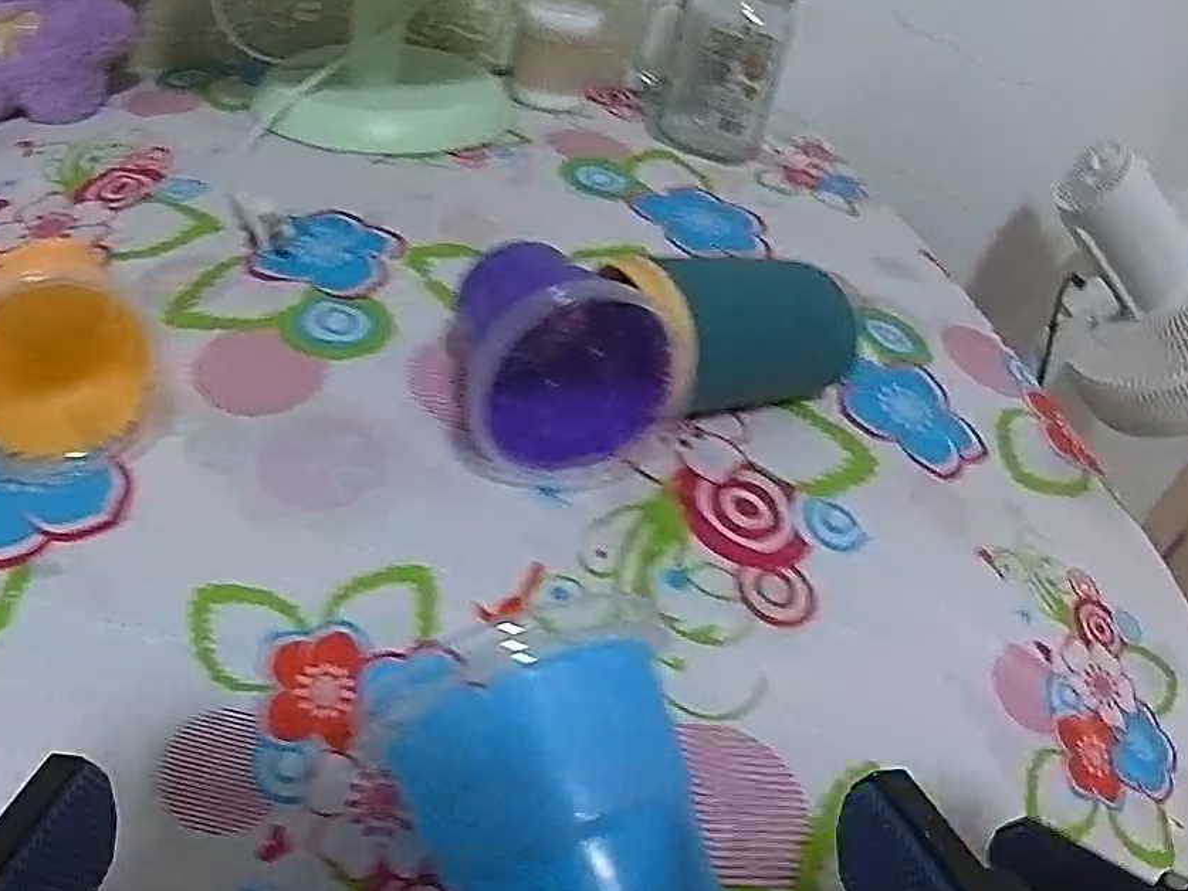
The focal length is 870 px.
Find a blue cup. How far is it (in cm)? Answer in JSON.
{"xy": [561, 829], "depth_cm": 16.2}
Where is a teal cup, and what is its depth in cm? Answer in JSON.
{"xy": [760, 332], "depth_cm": 32.3}
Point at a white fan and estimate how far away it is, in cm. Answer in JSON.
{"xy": [1185, 297], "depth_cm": 58.0}
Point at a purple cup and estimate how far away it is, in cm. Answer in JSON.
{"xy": [568, 368], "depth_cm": 33.6}
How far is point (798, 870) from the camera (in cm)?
21.8
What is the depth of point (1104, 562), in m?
0.322
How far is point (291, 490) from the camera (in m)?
0.295
